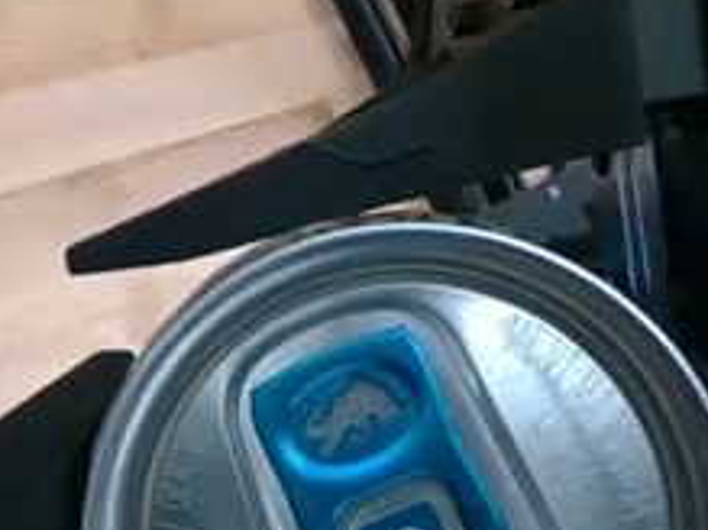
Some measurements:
### Depth of the surface at 143,321 from the viewer (centimeters)? Format: JSON
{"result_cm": 49.1}

### What's the as-the-crow-flies distance from the surface at 541,33 to the surface at 127,505 (centimeters)? Format: JSON
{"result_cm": 8.3}

### Between the surface at 651,479 and the surface at 143,321, what's the distance (centimeters)? Format: JSON
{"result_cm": 42.7}

### If I'm looking through this camera, how far away is the surface at 121,163 (centimeters)? Format: JSON
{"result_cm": 51.0}

### The surface at 541,33 further away than the surface at 651,479? Format: JSON
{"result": true}

### State how much farther from the camera the surface at 82,305 is than the surface at 127,505. Report lengths in centimeters. Format: JSON
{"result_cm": 39.4}

